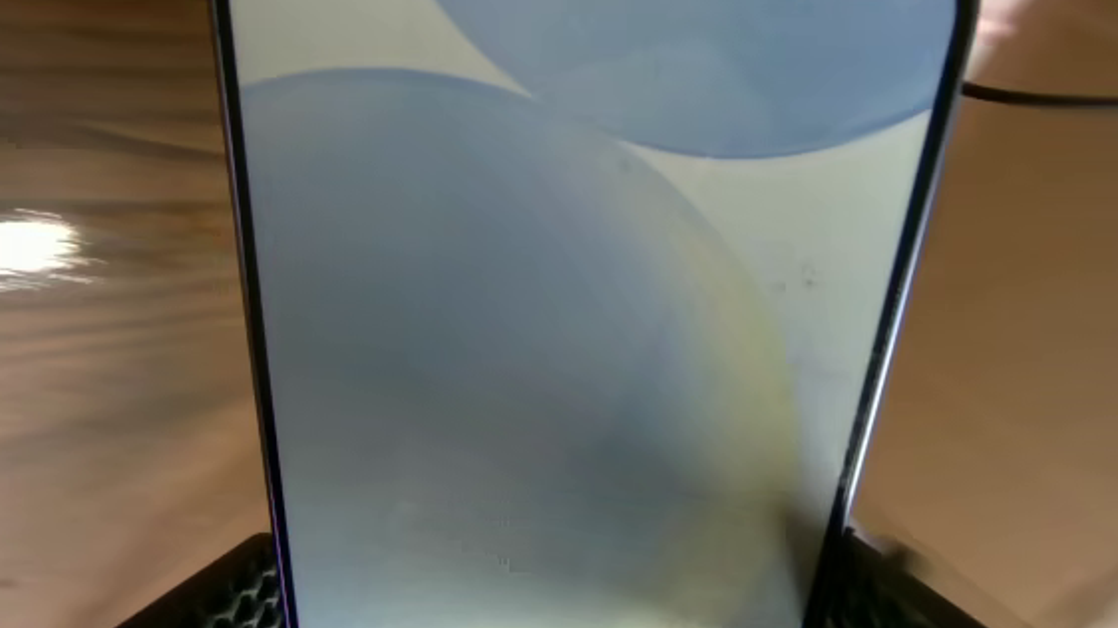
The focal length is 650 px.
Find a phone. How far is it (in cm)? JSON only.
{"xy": [581, 179], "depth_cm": 6.9}
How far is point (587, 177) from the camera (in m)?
0.069
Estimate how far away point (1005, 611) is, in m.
0.784
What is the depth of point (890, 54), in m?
0.064
